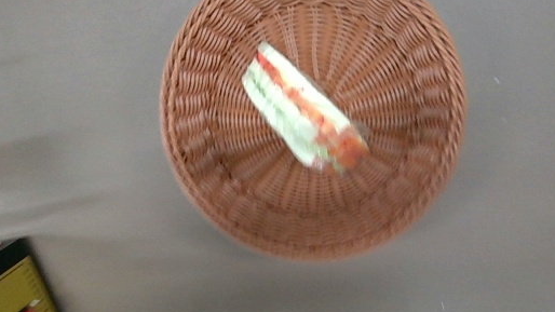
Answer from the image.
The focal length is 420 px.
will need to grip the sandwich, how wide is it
5 centimetres
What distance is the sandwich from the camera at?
34 centimetres
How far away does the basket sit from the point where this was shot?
45 centimetres
